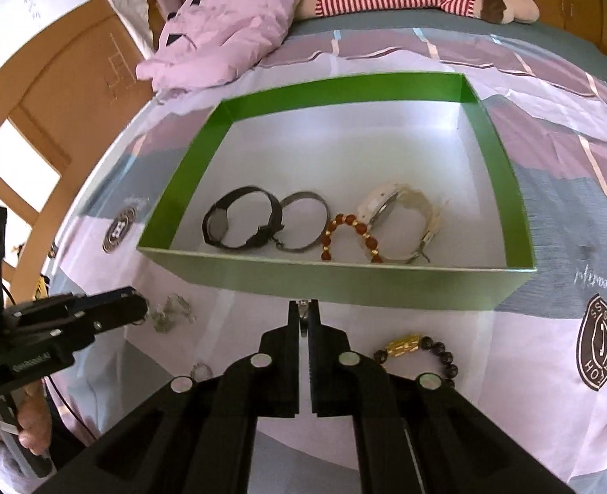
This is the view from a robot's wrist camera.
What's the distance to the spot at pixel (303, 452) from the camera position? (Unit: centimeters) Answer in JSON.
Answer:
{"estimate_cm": 14}
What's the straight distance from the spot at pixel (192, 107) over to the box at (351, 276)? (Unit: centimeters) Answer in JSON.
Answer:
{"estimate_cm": 53}
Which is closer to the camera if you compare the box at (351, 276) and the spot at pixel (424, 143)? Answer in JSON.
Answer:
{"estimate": "box at (351, 276)"}
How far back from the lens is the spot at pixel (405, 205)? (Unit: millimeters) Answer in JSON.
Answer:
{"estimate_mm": 202}
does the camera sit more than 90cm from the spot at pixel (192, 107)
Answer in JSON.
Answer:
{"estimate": false}
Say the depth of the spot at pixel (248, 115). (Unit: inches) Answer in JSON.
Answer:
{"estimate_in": 11}
